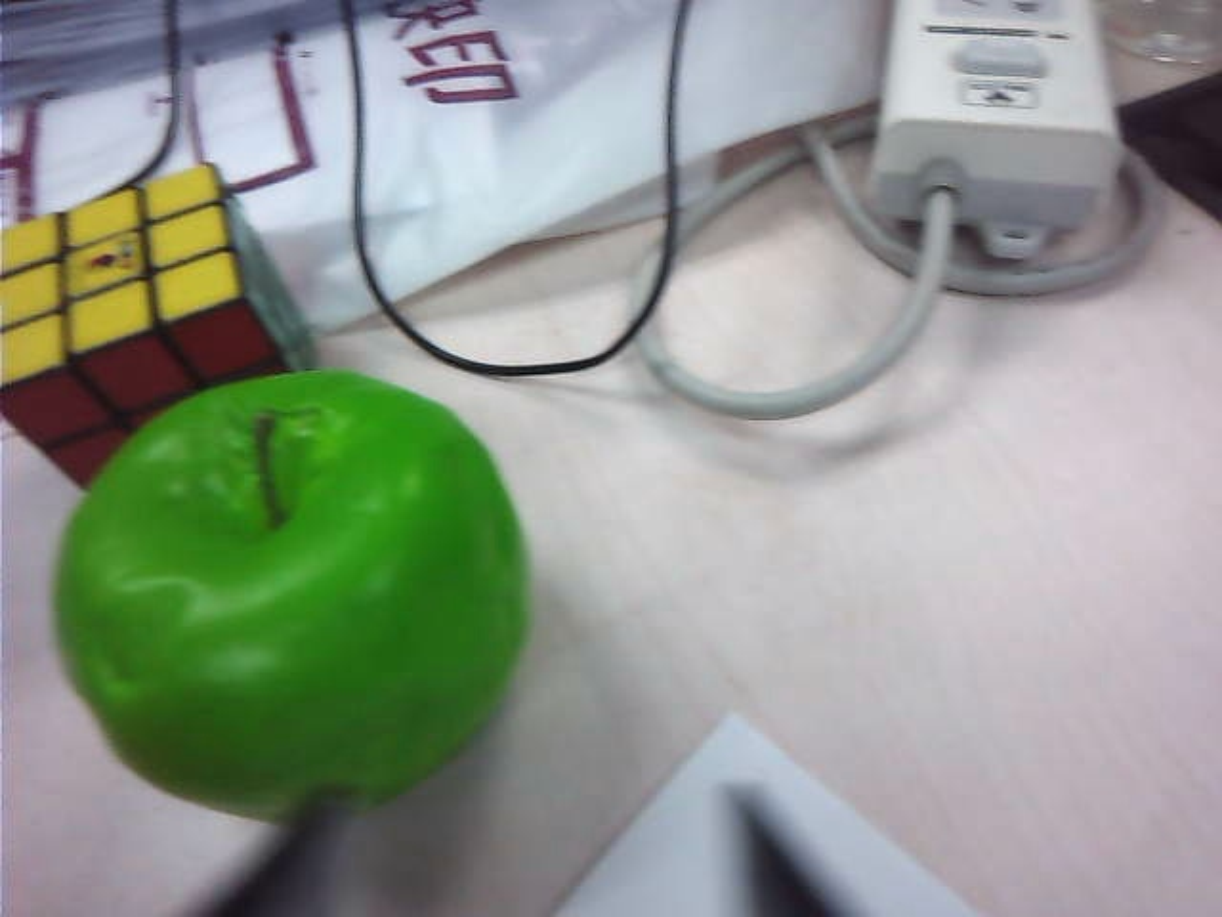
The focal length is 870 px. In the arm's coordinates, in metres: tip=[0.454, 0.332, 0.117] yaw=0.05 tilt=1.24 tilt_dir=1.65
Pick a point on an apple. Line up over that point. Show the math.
Apple: at (293, 593)
Spot straight below the gripper: below the picture
Error right in the picture ≈ -0.042 m
Error up in the picture ≈ 0.033 m
Picture right, in the arm's axes = (cos(yaw), sin(yaw)) = (cos(0.05), sin(0.05)) = (0.999, 0.050)
Picture up, in the arm's axes = (-sin(yaw), cos(yaw)) = (-0.050, 0.999)
Move = error right × picture right + error up × picture up = -0.042 × (0.999, 0.050) + 0.033 × (-0.050, 0.999) = (-0.044, 0.031) m
New position = tip + move = (0.454, 0.332) + (-0.044, 0.031) = (0.410, 0.363) m
Distance to move = √((-0.044)² + 0.031²) = 0.054 m
Lined up already (within 0.02 m)? 0.054 ≥ 0.02, so no
